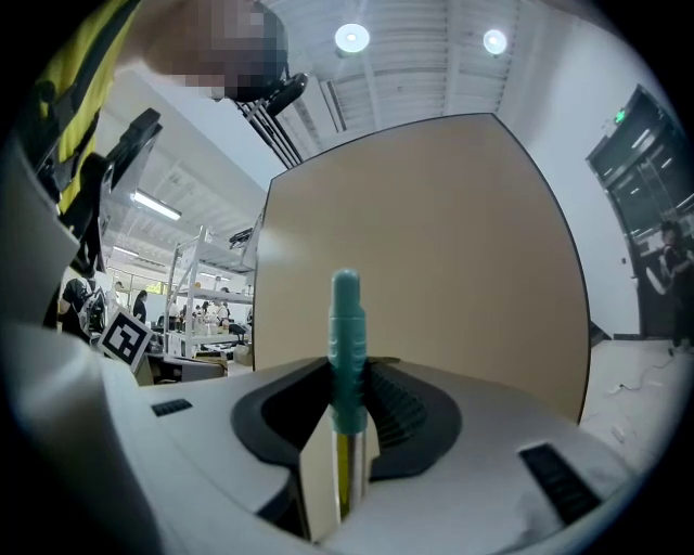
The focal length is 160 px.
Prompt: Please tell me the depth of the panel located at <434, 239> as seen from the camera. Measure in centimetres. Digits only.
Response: 31.5

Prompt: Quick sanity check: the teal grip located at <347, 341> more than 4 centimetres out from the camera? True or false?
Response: True

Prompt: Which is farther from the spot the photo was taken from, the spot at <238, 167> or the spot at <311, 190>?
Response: spot at <238, 167>

